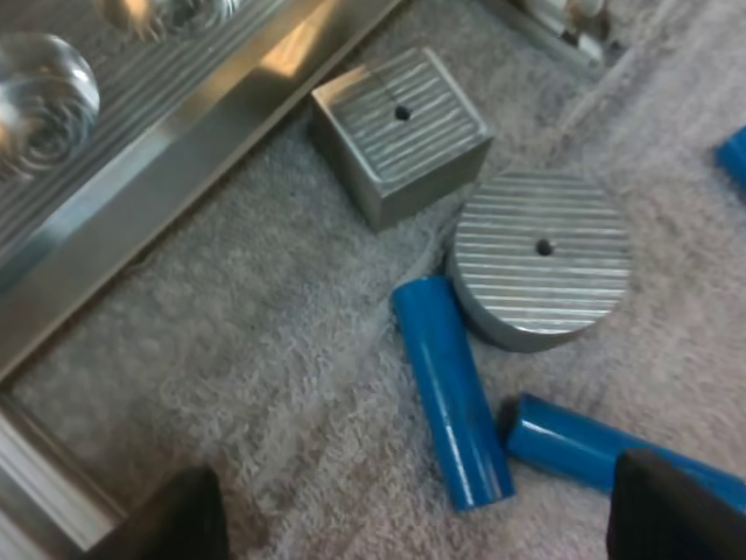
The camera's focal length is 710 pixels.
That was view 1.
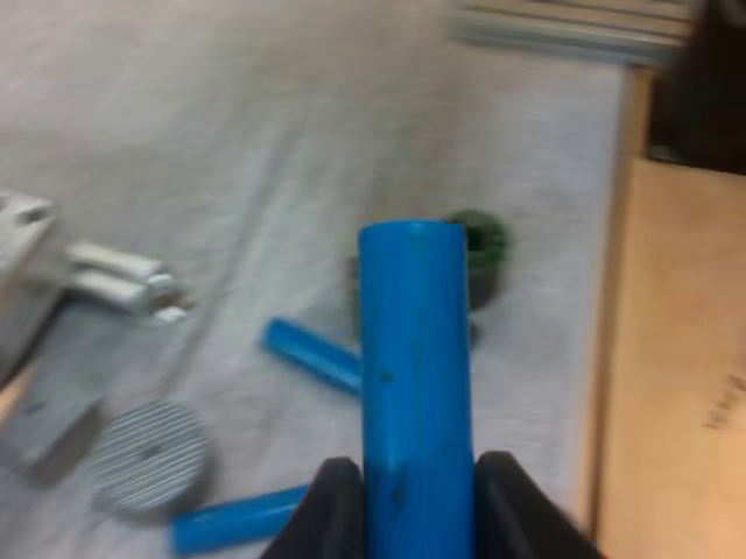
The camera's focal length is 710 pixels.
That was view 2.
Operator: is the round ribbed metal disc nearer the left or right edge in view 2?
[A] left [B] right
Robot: A
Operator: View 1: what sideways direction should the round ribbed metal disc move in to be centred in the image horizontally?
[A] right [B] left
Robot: B
